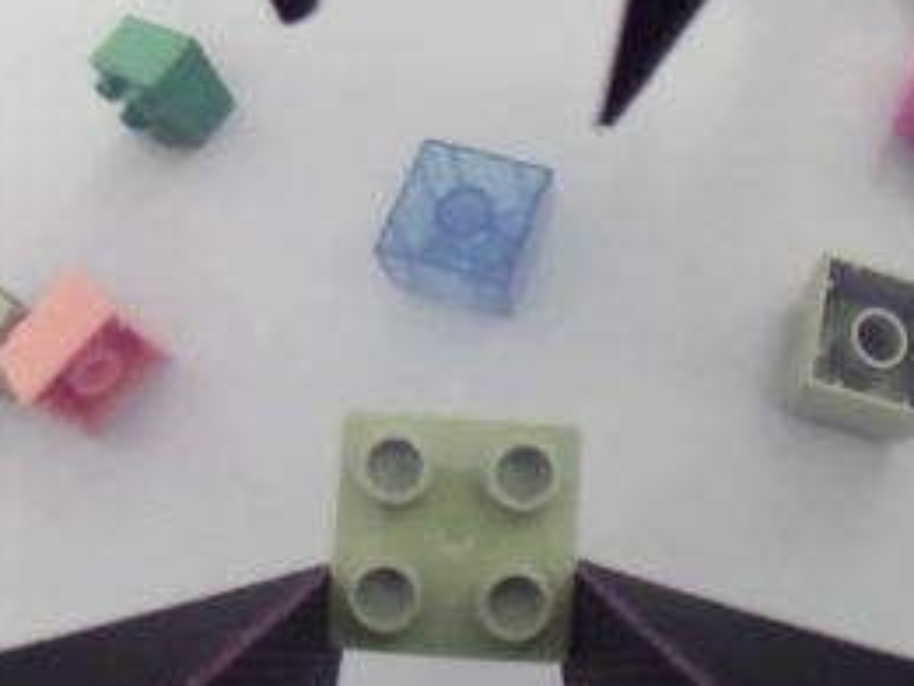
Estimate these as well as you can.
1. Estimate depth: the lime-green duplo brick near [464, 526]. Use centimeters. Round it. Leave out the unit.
10
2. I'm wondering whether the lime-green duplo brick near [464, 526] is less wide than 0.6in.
no
